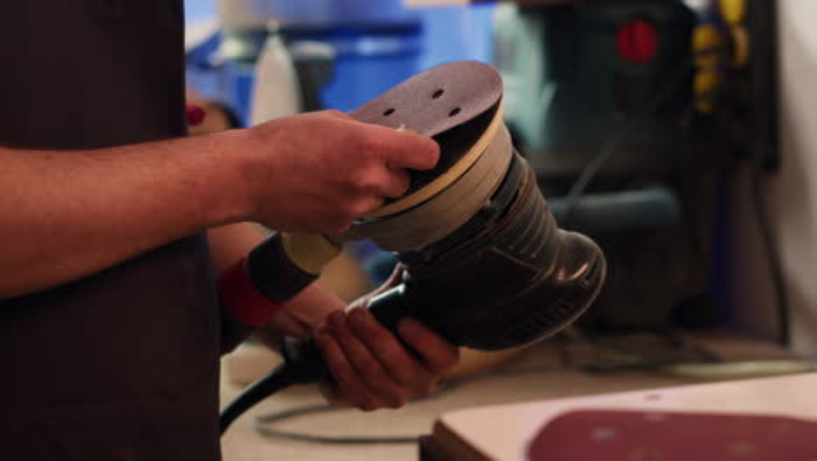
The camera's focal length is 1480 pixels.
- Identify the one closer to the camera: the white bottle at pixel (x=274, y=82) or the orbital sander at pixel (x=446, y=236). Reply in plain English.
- In the depth comparison of the white bottle at pixel (x=274, y=82) and the orbital sander at pixel (x=446, y=236), the closer one is the orbital sander.
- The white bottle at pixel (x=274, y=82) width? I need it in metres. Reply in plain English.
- To fit around the white bottle at pixel (x=274, y=82), the fingers should spread 0.063m.
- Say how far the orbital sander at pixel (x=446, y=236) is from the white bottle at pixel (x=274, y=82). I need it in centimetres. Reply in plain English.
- The estimated distance from the white bottle at pixel (x=274, y=82) to the orbital sander at pixel (x=446, y=236) is 95.3cm.
